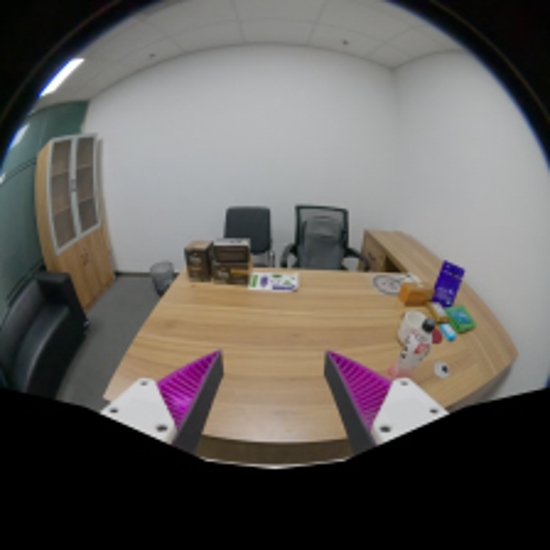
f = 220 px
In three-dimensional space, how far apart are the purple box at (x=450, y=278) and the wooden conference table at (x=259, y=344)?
82 centimetres.
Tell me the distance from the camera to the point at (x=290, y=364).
52 centimetres.
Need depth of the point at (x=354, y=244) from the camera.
204 centimetres.
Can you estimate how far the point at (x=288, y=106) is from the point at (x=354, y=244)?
147 centimetres.
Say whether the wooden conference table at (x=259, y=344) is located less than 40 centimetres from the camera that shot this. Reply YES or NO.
NO.
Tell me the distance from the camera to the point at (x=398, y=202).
174 centimetres.
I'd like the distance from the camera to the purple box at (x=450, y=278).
68 centimetres.
